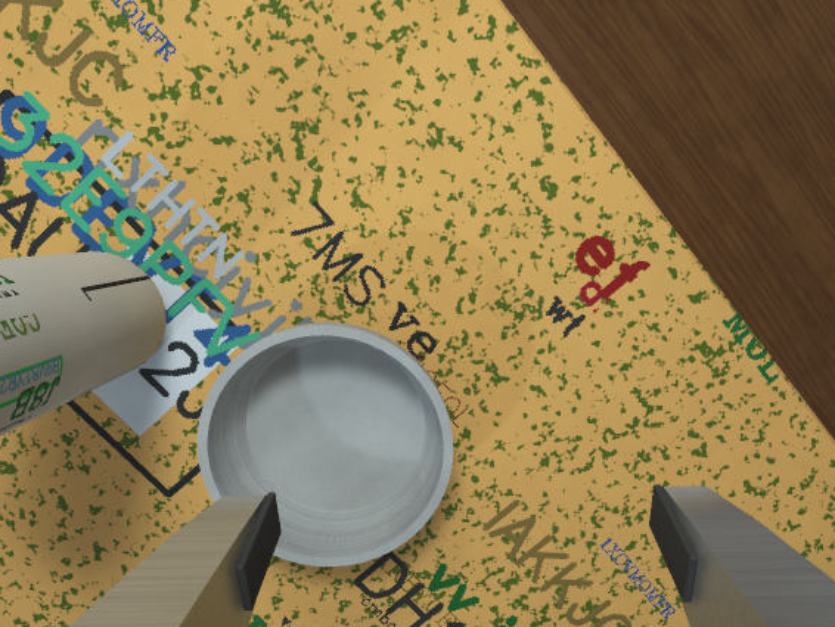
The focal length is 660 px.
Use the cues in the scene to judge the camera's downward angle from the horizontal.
~83°

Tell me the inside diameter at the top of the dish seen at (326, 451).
~10 centimeters

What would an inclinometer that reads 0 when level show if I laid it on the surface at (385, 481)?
~0°

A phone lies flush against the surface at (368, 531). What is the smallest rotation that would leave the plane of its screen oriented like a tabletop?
~79°

